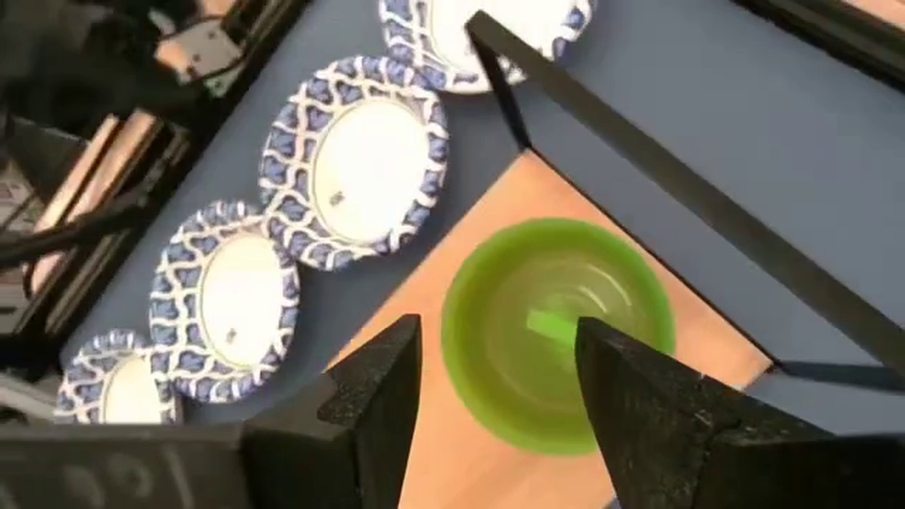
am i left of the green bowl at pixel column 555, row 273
yes

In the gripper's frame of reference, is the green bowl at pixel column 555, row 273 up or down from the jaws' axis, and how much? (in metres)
down by 0.044 m

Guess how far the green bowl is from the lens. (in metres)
0.260 m

